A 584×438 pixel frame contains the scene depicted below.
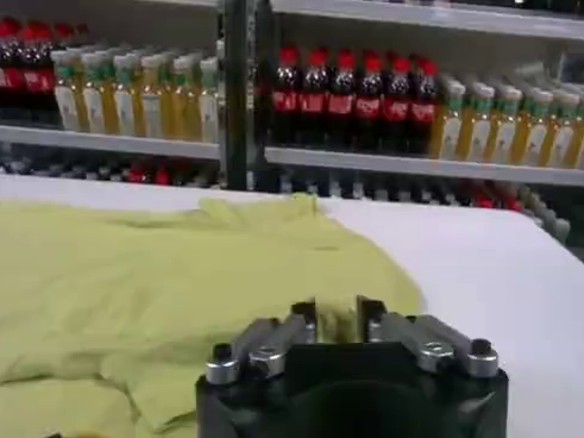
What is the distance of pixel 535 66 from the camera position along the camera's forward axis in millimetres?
1221

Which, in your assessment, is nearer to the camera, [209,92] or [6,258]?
[6,258]

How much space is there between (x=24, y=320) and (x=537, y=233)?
553mm

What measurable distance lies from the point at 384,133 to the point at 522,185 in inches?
21.90

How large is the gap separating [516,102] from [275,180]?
2.209 ft

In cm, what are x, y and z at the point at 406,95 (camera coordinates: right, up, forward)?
(29.2, 31.2, 98.3)

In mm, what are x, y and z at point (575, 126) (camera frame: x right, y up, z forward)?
(737, 241, 958)

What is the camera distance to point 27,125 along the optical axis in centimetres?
108.6

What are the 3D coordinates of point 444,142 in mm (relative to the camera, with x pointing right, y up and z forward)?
(401, 201, 1005)

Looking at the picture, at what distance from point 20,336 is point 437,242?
15.75 inches

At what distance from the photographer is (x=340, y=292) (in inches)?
13.89

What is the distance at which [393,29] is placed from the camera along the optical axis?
1190 millimetres

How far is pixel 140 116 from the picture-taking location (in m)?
1.068

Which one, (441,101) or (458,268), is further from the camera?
(441,101)

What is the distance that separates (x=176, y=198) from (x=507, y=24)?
2.843ft

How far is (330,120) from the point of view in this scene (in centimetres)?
103.1

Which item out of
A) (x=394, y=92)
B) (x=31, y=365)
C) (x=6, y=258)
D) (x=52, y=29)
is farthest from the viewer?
(x=52, y=29)

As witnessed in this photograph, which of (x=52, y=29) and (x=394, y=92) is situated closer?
(x=394, y=92)

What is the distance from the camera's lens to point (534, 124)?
0.964m

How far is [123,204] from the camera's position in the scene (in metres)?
0.512

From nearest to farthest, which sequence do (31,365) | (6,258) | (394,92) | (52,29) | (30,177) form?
(31,365)
(6,258)
(30,177)
(394,92)
(52,29)

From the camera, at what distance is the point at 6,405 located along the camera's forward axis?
236 mm

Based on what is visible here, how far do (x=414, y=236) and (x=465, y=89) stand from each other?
704mm
